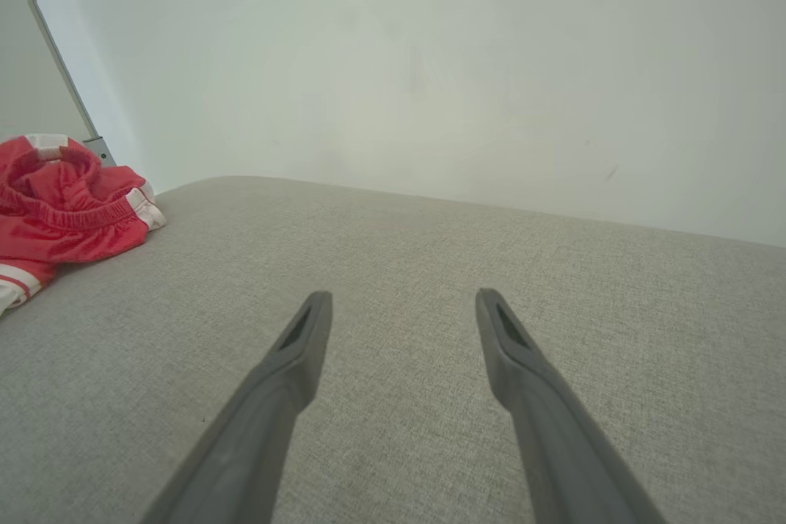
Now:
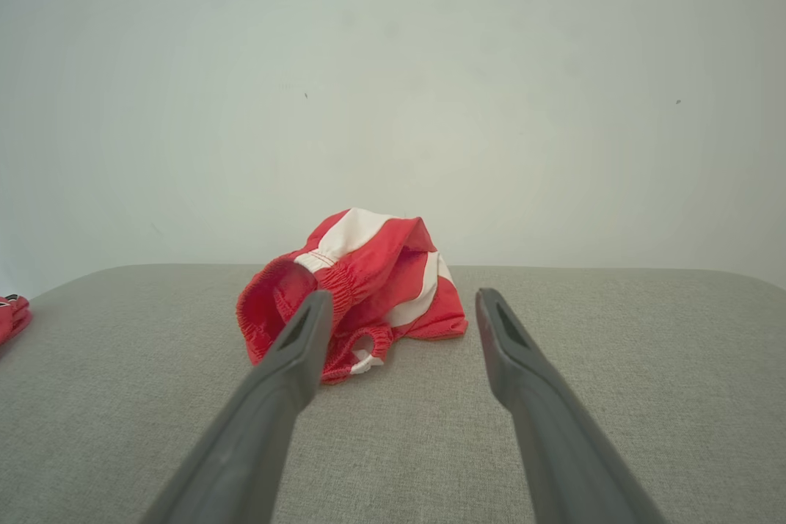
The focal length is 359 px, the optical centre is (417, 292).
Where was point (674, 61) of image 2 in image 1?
out of view
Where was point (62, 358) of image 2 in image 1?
[116, 291]
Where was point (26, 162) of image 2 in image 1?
[155, 52]
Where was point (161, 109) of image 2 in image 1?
out of view
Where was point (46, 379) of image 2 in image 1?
[86, 321]
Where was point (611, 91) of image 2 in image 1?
out of view
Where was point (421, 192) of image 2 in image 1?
[632, 100]
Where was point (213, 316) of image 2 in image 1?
[306, 262]
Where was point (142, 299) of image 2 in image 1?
[232, 220]
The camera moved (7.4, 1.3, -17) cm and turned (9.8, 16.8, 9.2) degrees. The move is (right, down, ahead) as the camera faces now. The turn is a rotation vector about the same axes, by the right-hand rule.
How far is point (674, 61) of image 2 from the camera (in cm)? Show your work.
Same point in image 1: out of view, so can't triangulate
Estimated depth ≈ 50.3 cm
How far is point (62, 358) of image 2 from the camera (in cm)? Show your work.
Same point in image 1: (116, 291)
Lens distortion: too large to triangulate
Estimated depth ≈ 35.6 cm
